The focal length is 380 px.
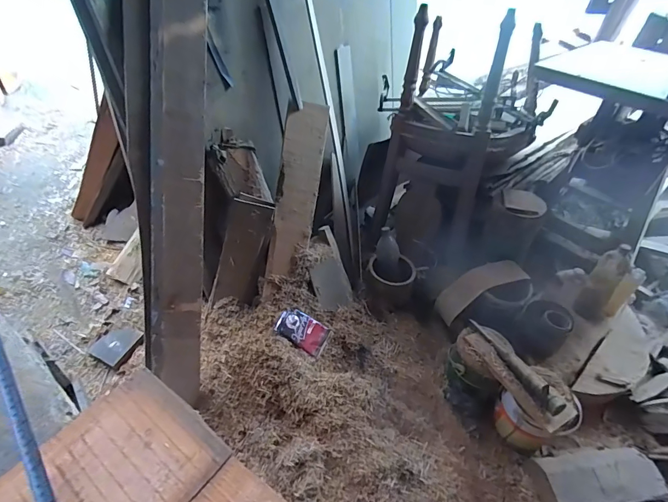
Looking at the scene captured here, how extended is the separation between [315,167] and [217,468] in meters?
0.84

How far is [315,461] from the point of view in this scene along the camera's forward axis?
0.93 metres

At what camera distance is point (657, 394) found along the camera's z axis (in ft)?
4.07

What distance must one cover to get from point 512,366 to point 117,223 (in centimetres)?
153.3

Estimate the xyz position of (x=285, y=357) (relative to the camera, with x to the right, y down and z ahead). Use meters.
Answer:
(-0.135, 0.296, 1.043)

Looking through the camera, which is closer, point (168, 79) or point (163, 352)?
point (168, 79)

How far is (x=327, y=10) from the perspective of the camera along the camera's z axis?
130.6 cm

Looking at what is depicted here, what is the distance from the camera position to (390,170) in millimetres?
1511

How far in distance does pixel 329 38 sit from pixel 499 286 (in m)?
1.05

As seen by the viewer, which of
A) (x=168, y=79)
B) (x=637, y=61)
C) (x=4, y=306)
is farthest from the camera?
(x=637, y=61)

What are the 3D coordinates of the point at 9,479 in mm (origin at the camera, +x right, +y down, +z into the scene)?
(-477, 336, 551)

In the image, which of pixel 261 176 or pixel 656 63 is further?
pixel 656 63

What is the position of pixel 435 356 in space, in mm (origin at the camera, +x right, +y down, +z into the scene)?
(344, 359, 1278)

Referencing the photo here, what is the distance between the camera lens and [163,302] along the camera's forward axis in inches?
37.66

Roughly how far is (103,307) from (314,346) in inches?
31.82

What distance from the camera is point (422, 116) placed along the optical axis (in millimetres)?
1374

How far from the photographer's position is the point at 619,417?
120.4cm

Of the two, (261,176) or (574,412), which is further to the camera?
(261,176)

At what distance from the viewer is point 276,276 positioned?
1.15 meters

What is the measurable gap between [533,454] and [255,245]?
3.373 feet

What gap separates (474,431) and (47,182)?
2136mm

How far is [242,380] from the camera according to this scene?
1049 mm

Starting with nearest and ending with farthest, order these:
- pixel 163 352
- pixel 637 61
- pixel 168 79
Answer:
pixel 168 79, pixel 163 352, pixel 637 61
